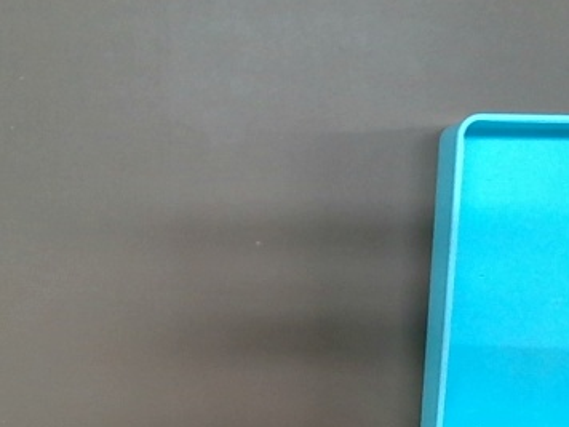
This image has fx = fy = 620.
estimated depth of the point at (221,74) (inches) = 20.4
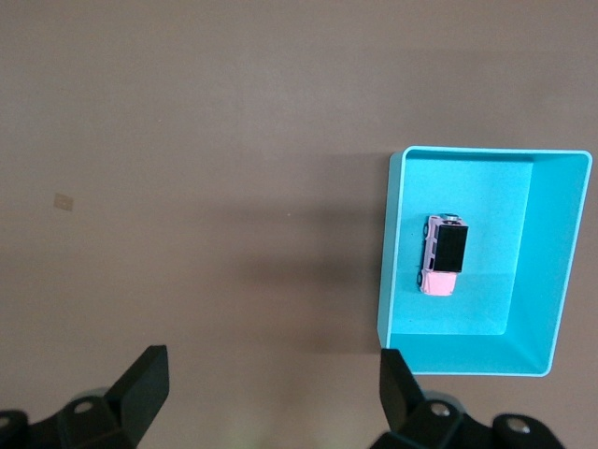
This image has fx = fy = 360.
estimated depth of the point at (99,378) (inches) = 24.5
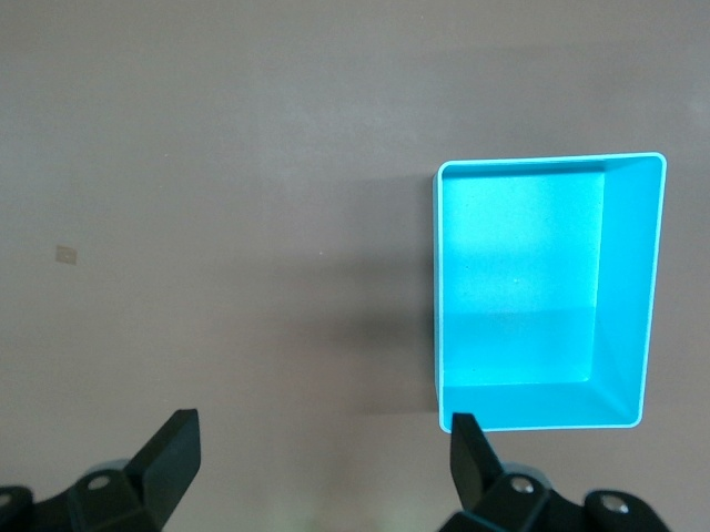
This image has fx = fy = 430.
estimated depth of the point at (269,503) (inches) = 25.7
